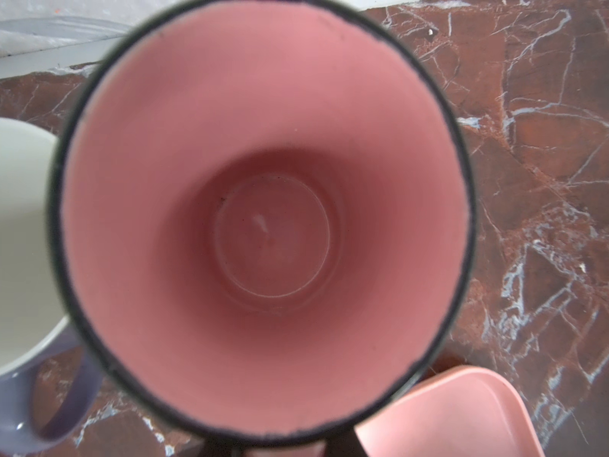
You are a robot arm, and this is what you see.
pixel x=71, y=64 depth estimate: 18.4 centimetres
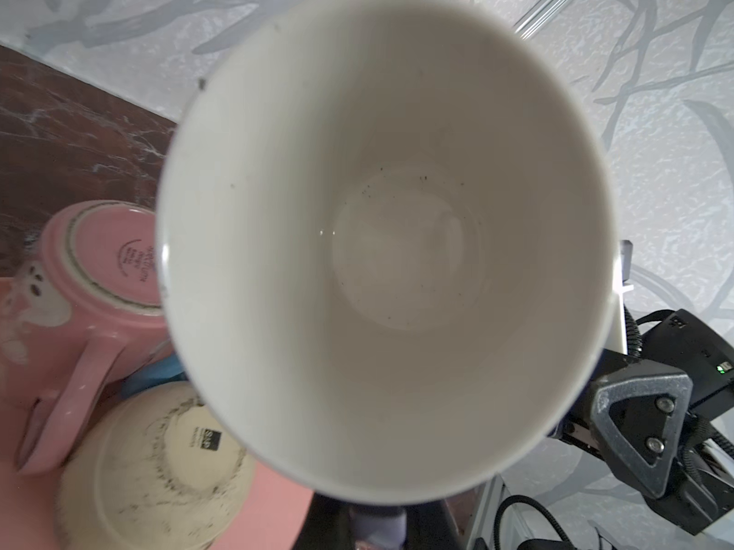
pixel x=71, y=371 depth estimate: 18.7 centimetres
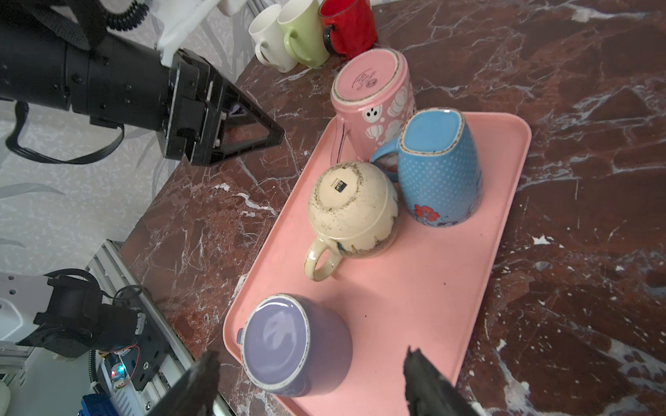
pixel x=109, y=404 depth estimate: 36.5 centimetres
